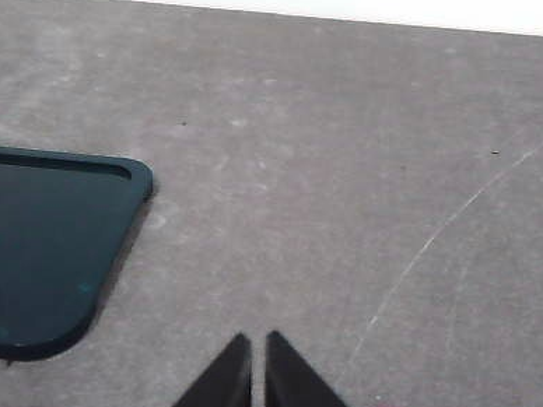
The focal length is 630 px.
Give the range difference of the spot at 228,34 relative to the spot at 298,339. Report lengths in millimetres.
345mm

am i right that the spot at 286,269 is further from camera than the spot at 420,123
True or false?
false

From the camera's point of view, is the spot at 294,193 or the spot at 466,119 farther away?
the spot at 466,119

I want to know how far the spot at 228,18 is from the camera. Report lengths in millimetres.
671mm

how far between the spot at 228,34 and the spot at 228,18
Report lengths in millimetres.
47mm

